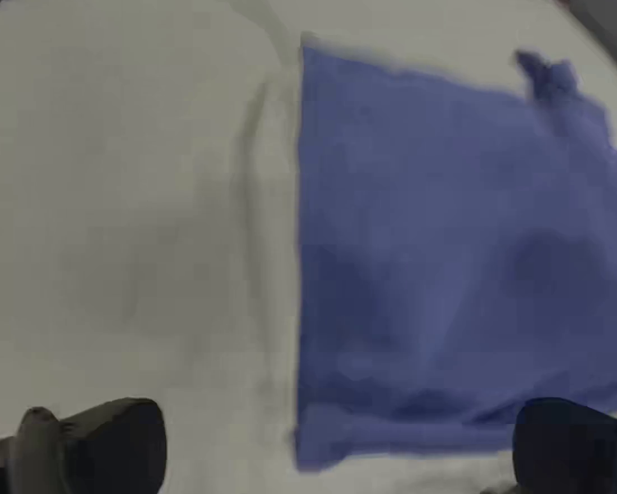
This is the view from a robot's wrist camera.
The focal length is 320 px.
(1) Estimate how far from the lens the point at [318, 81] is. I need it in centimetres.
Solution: 34.8 centimetres
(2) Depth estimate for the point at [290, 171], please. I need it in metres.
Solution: 0.279 metres
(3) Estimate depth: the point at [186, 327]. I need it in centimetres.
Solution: 21.3 centimetres
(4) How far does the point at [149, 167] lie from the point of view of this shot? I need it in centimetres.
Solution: 26.4 centimetres
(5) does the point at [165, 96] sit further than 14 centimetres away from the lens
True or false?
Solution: true
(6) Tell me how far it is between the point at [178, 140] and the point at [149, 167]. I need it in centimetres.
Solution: 4.0 centimetres
